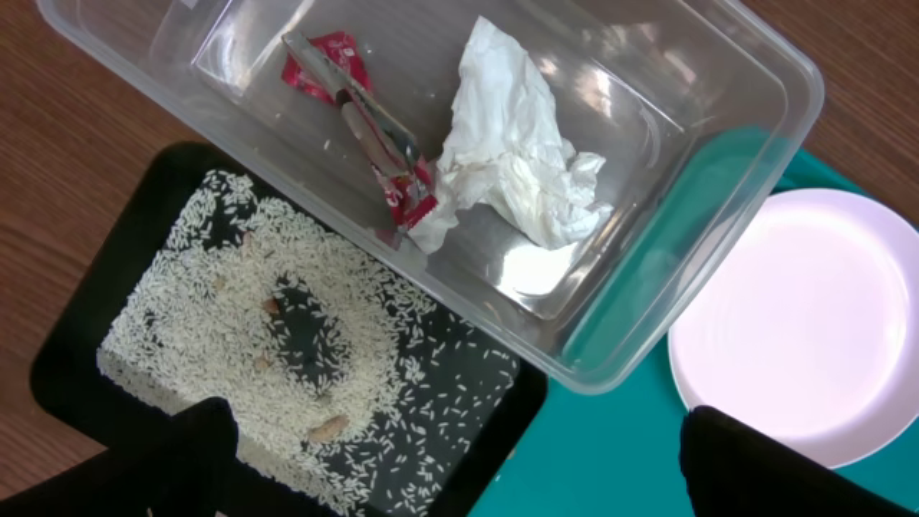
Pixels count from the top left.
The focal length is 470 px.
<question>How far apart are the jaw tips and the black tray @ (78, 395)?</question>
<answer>about 32.2 centimeters</answer>
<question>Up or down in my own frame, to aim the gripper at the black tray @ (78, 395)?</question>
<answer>down</answer>
